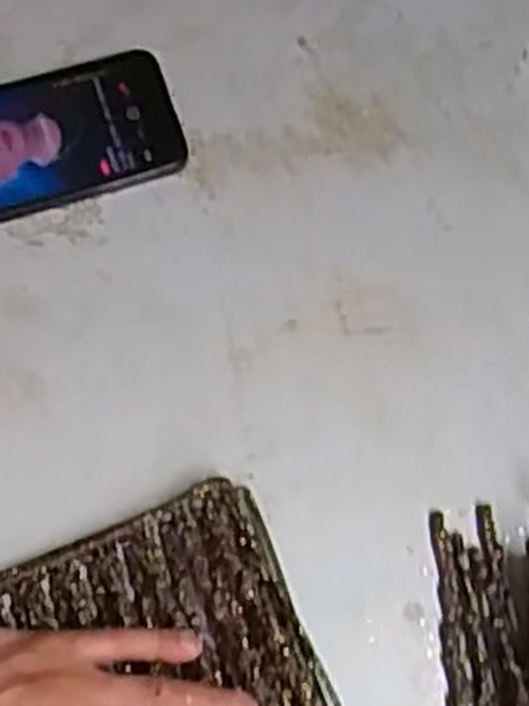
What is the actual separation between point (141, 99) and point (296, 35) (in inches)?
4.11

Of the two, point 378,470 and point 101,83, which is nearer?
point 378,470

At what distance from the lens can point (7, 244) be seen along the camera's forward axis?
56.0cm

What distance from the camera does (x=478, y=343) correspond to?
0.551 m

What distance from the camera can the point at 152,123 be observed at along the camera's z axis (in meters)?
0.578

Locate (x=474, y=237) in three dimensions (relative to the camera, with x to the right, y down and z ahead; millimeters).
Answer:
(118, -64, 576)

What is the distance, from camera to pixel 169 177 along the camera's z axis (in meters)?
0.572

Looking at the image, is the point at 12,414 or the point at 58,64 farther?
the point at 58,64

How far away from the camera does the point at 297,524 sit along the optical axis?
51.5cm

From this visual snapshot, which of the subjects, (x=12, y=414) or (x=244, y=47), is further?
(x=244, y=47)

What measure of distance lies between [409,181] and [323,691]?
0.290m

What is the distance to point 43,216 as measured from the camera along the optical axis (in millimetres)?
566

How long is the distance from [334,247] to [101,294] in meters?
0.131

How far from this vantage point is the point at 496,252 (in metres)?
0.572

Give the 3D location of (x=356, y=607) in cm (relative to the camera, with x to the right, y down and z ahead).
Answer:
(4.7, 12.9, 50.2)

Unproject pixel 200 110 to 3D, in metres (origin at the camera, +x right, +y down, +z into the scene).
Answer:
(-0.036, -0.134, 0.577)

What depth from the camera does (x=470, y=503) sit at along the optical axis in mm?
519

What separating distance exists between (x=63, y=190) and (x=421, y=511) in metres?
0.263

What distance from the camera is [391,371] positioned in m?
0.545

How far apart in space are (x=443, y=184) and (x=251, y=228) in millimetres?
114

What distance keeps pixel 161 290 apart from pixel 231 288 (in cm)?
3.8
